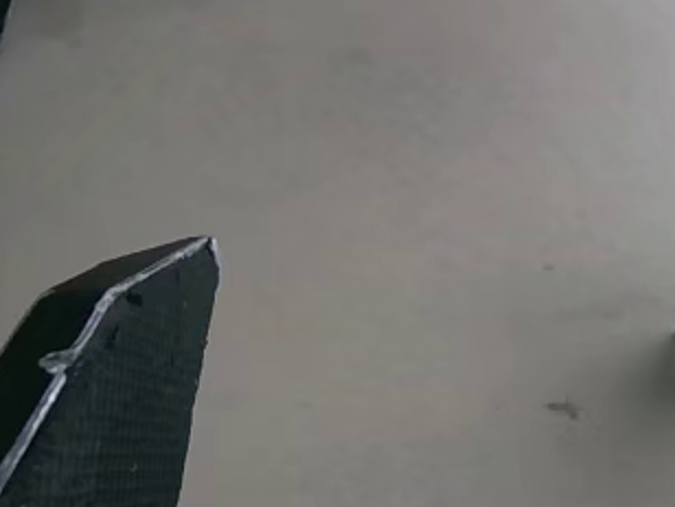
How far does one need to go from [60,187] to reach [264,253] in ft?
0.27

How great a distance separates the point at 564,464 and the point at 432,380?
0.142 feet

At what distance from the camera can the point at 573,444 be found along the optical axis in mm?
232

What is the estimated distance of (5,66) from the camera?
370mm

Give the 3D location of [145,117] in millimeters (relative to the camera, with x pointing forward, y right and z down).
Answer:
(342, -73, -53)

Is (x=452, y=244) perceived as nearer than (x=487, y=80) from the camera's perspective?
Yes

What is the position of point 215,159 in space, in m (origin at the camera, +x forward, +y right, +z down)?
(0.322, -0.044, -0.035)

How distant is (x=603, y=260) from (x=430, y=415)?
83 millimetres

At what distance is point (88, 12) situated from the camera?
0.40 meters

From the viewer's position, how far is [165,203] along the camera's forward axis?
30.7cm

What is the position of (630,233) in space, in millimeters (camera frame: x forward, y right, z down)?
(285, 99, -6)

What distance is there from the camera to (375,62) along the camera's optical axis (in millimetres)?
362

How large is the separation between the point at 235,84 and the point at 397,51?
7.0cm

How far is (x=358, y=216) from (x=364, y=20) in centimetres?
12.7

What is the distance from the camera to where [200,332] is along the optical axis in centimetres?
9.9

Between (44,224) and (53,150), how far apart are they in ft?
0.13

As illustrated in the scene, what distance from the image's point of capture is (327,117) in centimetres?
33.8

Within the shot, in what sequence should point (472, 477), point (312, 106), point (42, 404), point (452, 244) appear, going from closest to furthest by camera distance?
point (42, 404)
point (472, 477)
point (452, 244)
point (312, 106)

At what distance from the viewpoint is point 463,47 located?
0.37 metres

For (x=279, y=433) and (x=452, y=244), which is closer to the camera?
(x=279, y=433)

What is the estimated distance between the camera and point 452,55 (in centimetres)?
36.3

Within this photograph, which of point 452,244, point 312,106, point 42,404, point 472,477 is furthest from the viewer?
point 312,106

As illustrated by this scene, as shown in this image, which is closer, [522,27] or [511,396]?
[511,396]
